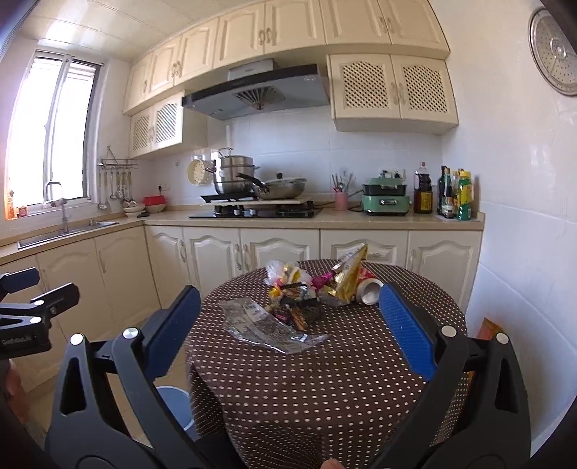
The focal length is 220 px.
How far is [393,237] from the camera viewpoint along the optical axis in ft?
2.97

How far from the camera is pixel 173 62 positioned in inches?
48.14

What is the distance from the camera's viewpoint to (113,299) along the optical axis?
3.348ft

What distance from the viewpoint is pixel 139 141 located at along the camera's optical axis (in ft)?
5.17

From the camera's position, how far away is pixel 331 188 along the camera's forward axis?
4.869 ft

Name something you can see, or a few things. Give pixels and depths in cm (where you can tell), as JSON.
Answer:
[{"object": "gold foil bag", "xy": [348, 277], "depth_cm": 38.6}, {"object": "round table", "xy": [325, 378], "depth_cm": 23.7}, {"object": "clear crinkled plastic wrapper", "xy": [267, 324]}, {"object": "crushed can", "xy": [370, 290], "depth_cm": 41.2}]

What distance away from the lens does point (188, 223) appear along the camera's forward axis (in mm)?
1206

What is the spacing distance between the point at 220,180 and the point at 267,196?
14.38 inches

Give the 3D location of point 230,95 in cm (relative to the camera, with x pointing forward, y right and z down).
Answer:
(116.1, -36.0, -76.8)

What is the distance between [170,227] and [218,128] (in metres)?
0.93

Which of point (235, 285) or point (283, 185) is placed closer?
point (235, 285)

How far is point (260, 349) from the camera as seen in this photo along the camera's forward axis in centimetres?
30.3

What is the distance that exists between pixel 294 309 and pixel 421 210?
101.7 centimetres

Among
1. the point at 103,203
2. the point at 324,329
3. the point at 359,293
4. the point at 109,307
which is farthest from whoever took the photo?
the point at 103,203

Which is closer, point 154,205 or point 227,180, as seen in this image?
point 227,180

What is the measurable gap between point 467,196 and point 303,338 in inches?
38.75

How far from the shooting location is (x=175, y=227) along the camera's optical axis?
1.24 metres

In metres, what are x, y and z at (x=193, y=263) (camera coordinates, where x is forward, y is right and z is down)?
(1.250, -0.588, 0.251)
